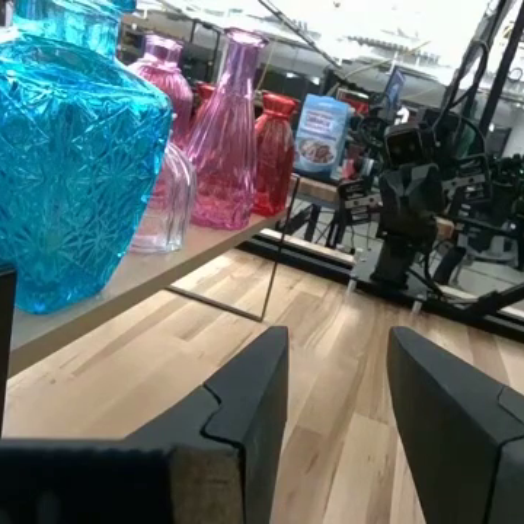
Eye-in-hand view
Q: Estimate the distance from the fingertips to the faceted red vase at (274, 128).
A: 343 mm.
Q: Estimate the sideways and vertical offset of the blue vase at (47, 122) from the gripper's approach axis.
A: Left 93 mm and up 47 mm.
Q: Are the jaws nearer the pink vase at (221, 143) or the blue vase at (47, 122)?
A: The blue vase.
